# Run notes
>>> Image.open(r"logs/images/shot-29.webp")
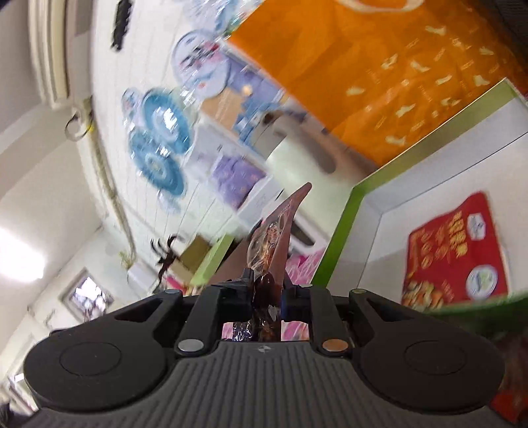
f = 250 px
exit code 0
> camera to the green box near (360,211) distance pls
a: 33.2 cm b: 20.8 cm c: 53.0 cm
a
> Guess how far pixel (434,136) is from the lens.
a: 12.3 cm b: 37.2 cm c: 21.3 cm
c
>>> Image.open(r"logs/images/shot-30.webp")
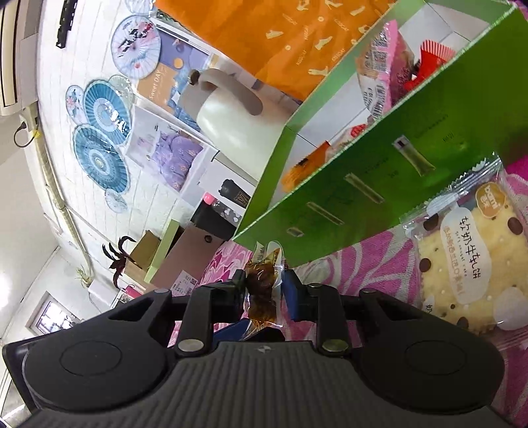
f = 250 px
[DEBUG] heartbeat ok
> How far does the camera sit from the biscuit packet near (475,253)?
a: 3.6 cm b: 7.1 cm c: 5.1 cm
b
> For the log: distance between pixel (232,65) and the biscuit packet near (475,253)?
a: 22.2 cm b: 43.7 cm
b
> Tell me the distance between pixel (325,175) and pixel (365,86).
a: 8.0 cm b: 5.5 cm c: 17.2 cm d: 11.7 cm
a
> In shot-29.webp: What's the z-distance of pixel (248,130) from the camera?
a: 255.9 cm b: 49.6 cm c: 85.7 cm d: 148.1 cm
b
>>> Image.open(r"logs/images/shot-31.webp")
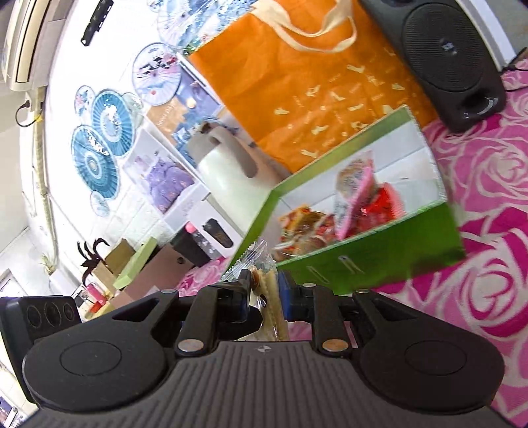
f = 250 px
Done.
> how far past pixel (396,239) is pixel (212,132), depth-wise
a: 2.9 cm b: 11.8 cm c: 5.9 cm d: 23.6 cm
d
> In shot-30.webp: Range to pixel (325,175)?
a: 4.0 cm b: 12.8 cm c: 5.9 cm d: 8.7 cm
b
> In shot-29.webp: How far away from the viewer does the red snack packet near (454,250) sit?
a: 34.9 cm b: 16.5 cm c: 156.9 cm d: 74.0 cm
b
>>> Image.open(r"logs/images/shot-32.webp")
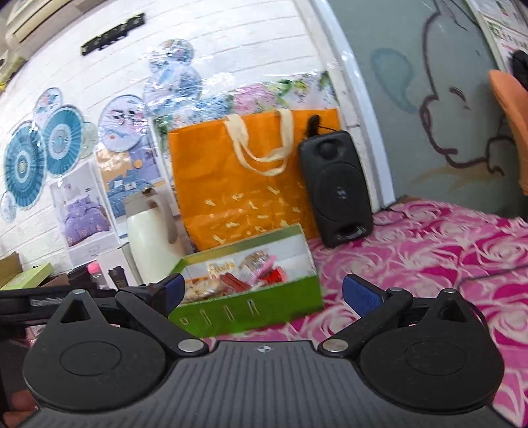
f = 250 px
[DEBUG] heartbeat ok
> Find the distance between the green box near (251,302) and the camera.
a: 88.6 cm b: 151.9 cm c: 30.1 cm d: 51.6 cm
c
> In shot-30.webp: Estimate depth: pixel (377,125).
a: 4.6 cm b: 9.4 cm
b
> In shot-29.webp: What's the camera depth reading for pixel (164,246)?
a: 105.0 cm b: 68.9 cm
a
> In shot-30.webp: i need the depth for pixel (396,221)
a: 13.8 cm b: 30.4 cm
a
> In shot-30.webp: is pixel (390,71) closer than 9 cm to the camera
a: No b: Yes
a
